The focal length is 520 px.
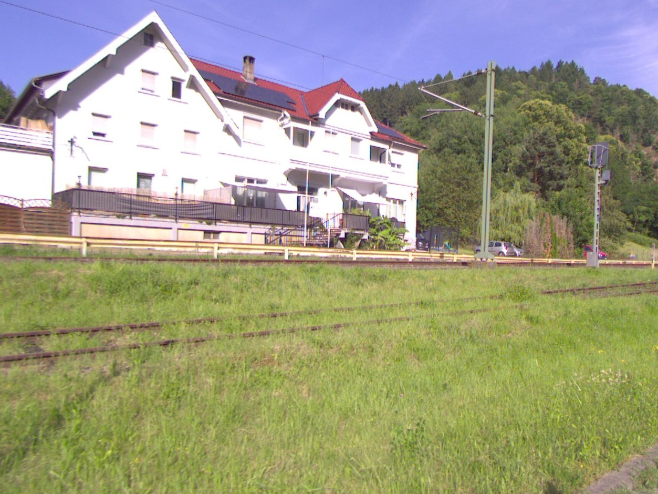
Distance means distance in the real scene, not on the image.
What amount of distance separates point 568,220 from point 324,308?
4505 centimetres

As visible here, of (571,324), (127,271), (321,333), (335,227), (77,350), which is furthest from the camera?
(335,227)

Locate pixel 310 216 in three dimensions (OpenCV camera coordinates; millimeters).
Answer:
(-1104, -1769, 31532)

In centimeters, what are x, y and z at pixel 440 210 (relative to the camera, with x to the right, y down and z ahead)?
(1446, -457, 6680)

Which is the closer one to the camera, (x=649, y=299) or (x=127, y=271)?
(x=127, y=271)

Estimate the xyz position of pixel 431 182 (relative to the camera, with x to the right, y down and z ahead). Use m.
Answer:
(12.27, -7.41, 61.35)

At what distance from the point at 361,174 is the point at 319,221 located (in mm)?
6580

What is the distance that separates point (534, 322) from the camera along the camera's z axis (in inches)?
337

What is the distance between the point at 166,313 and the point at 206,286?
1972 millimetres

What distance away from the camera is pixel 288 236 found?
30.7 meters

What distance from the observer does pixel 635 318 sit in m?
10.1

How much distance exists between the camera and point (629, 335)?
342 inches

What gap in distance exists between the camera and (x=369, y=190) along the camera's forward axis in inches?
1526

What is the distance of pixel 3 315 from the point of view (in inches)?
325

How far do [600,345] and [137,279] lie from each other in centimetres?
840

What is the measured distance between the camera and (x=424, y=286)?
14.1 metres

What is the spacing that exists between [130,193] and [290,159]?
10.9 meters

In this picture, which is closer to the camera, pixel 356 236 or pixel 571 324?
pixel 571 324

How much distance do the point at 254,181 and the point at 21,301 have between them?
24206 millimetres

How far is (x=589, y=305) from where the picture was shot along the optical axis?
10384mm

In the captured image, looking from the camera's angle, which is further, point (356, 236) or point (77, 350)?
point (356, 236)

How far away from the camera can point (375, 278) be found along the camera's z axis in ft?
46.2

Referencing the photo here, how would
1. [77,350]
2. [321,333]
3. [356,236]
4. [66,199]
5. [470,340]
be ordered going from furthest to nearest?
[356,236]
[66,199]
[470,340]
[321,333]
[77,350]
